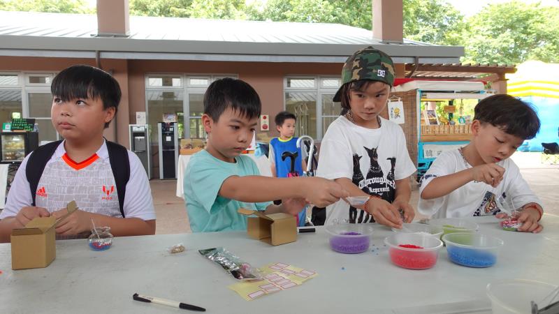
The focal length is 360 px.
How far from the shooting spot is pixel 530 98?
14.1m

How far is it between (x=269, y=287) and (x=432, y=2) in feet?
82.0

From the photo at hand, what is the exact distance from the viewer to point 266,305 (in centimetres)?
82

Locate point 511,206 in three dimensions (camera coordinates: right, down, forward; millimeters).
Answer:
(1203, 259, 1847)

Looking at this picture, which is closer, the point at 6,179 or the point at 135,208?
the point at 135,208

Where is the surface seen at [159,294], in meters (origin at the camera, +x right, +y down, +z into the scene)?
(-0.30, 0.34, 0.88)

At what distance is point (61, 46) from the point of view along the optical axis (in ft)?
24.3

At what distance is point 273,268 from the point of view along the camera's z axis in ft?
3.40

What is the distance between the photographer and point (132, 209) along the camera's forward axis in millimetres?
1582

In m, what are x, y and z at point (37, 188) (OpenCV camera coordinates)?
(-1.03, 0.13, 1.51)

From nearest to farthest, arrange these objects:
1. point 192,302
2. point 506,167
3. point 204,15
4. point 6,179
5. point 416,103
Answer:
point 192,302 → point 506,167 → point 6,179 → point 416,103 → point 204,15

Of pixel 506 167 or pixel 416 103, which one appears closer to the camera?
pixel 506 167

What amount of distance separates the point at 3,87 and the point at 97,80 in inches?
363

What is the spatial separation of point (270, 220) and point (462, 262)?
0.64m

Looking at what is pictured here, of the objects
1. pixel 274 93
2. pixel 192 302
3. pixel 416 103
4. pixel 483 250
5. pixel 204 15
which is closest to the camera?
pixel 192 302

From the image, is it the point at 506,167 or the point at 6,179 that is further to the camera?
the point at 6,179

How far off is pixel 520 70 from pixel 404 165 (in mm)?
16009

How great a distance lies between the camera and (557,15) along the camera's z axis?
840 inches

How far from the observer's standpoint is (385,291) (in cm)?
90

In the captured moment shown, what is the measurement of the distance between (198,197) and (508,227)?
1300 millimetres

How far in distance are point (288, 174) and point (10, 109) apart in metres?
8.18

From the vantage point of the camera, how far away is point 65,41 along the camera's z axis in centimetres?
741

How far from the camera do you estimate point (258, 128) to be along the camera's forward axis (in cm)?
943
